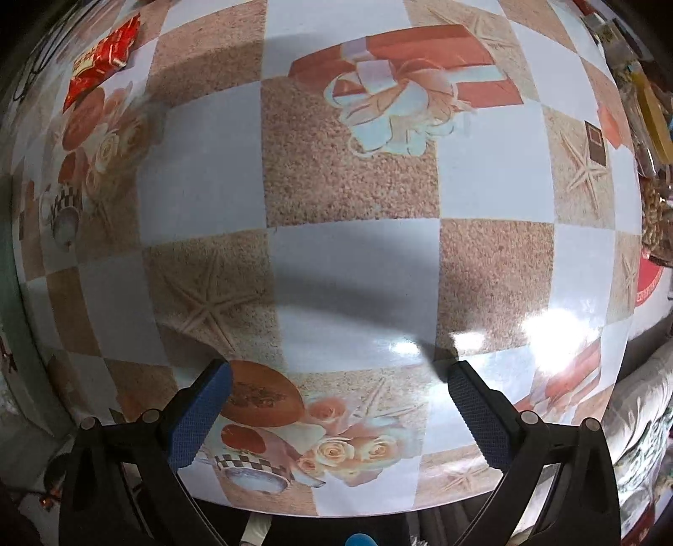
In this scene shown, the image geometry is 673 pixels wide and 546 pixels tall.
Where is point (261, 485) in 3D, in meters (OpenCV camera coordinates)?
(-0.051, 0.131, 0.129)

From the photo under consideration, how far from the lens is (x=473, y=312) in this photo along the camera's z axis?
0.315 ft

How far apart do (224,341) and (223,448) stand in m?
0.08

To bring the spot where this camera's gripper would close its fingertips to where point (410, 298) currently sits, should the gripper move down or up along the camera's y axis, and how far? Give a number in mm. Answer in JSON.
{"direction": "up", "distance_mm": 32}

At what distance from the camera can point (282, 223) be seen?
0.09 meters

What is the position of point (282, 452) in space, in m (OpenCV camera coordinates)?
(-0.031, 0.089, 0.117)

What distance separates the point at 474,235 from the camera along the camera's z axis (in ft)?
0.29

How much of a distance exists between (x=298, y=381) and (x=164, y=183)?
0.10m

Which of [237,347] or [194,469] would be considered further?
[194,469]

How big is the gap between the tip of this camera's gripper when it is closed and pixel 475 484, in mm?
154

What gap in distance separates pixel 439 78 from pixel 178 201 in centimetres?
11.1

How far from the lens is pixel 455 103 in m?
0.07

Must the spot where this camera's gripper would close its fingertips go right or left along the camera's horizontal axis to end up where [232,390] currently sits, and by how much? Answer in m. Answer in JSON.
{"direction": "left", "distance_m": 0.049}

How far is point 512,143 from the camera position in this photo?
0.07m

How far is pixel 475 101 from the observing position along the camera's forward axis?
0.230 ft

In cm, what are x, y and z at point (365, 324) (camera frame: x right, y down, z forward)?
(1.0, 1.4, 9.7)

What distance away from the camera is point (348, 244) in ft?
0.29

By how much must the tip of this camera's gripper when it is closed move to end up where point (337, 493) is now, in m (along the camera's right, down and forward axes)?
(-0.002, 0.098, 0.001)

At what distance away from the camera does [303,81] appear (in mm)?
71

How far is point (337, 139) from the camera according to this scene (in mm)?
78

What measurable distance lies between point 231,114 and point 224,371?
0.10 metres

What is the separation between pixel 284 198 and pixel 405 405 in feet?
0.33

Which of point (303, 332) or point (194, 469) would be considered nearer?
point (303, 332)

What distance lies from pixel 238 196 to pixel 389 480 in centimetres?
17.2
